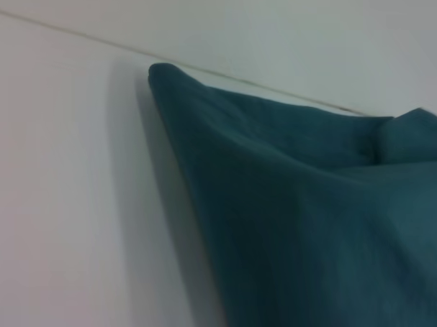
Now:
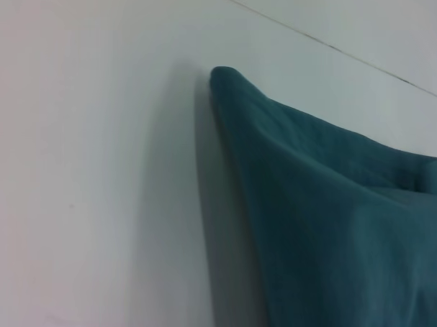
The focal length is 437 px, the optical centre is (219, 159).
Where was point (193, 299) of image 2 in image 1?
out of view
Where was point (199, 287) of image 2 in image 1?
out of view
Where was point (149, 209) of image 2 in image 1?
out of view
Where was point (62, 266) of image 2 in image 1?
out of view
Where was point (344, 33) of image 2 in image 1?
[262, 60]
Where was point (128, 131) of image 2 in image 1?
out of view
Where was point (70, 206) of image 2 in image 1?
out of view
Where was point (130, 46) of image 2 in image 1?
out of view
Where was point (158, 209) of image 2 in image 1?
out of view
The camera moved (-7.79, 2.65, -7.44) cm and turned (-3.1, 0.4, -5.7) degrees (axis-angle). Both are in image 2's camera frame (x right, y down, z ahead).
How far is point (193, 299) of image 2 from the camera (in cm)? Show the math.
Same point in image 1: out of view, so can't triangulate
Estimated depth ~ 21.1 cm
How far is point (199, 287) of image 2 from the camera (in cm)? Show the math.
Same point in image 1: out of view, so can't triangulate
Estimated depth ~ 21.5 cm
